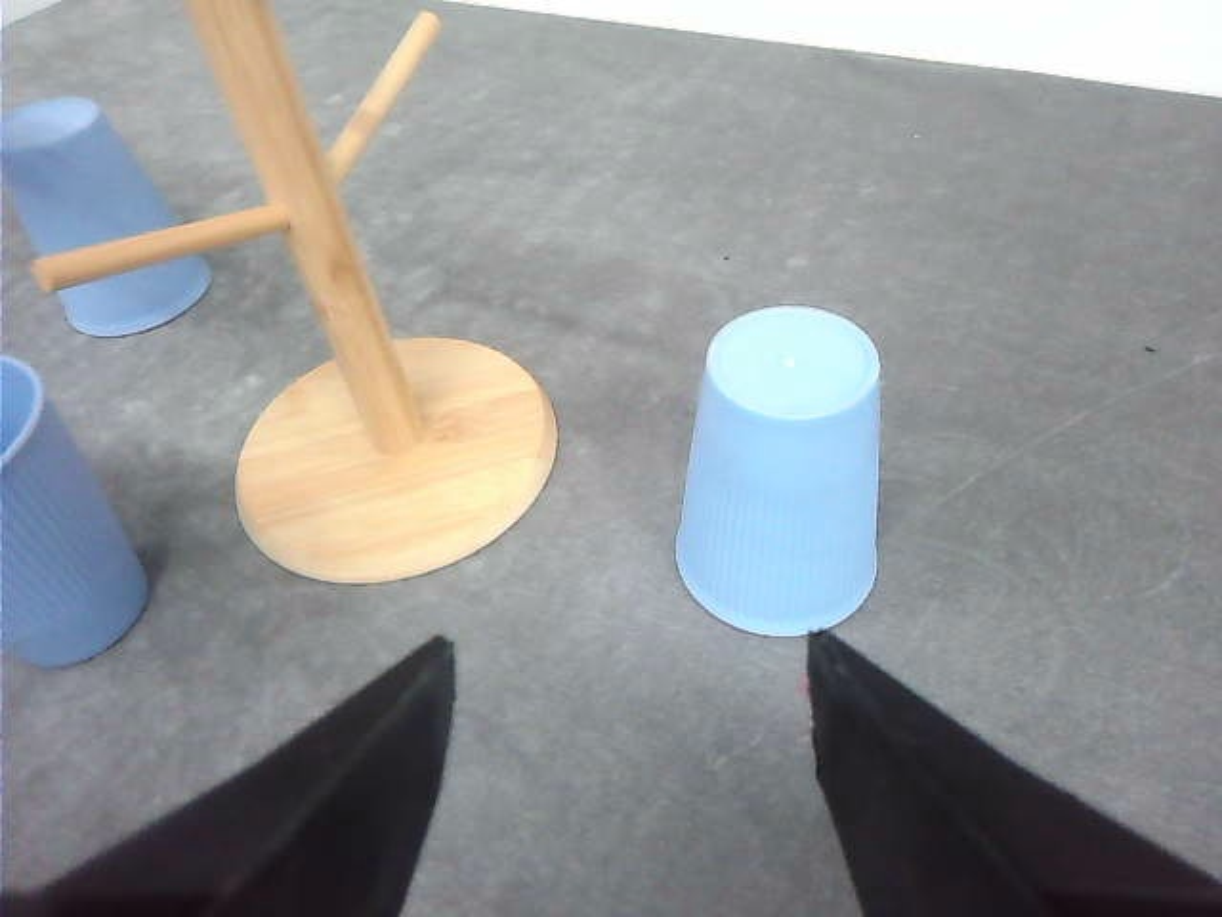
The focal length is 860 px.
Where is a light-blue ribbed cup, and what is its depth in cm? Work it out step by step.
Pixel: (778, 530)
Edges: (773, 635), (783, 306)
Apparent size = √((783 − 773)² + (635 − 306)²) = 329 px
Actual size ≈ 12.6 cm
Distance = focal length × actual size / apparent size = 860 × 12.6 / 329 = 32.9 cm
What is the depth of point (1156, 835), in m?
0.28
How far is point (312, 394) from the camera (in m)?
0.43
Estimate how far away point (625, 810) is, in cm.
29.8
